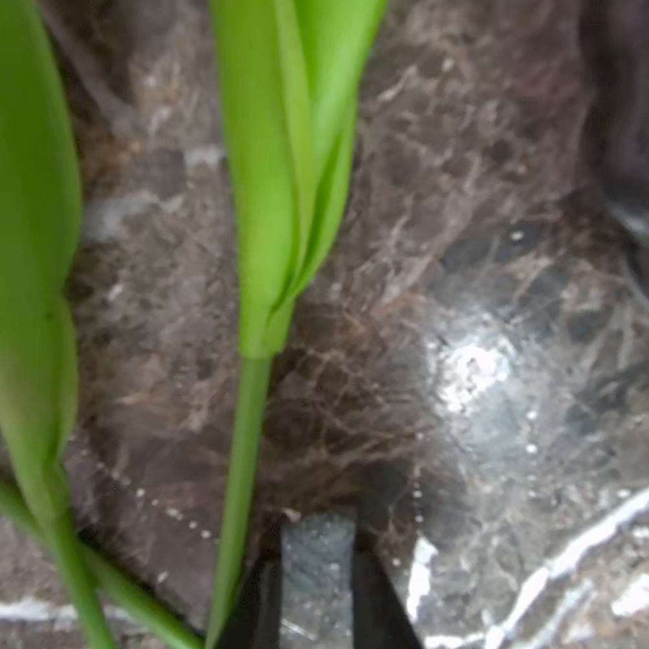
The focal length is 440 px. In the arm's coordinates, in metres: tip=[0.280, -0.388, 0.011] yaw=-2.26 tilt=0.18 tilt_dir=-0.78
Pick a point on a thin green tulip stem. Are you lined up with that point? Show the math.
Thin green tulip stem: at (256, 366)
Going straight down, the gripper lands at: (318, 576)
Offset right in the picture ≈ -0.010 m
Offset up in the picture ≈ 0.049 m
Picture right, in the arm's axes = (cos(yaw), sin(yaw)) = (cos(-2.26), sin(-2.26)) = (-0.636, -0.772)
Picture up, in the arm's axes = (-sin(yaw), cos(yaw)) = (0.772, -0.636)
Move = offset right × picture right + offset up × picture up = -0.010 × (-0.636, -0.772) + 0.049 × (0.772, -0.636) = (0.044, -0.023) m
Goal = tip + move = (0.280, -0.388) + (0.044, -0.023) = (0.324, -0.411) m
Distance to move = √(0.044² + (-0.023)²) = 0.050 m
Lined up (within 0.02 m)? 0.050 ≥ 0.02, so no
